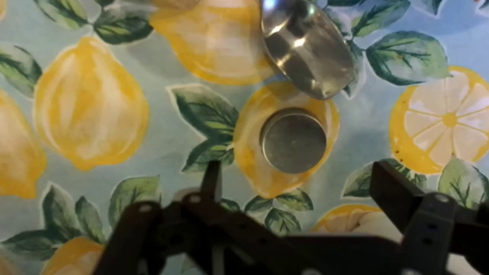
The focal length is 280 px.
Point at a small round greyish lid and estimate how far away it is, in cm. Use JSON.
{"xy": [292, 135], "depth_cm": 17.7}
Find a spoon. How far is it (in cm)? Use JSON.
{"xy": [308, 50], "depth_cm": 14.9}
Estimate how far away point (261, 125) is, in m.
0.18
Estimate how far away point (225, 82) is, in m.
0.17
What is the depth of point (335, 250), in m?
0.09
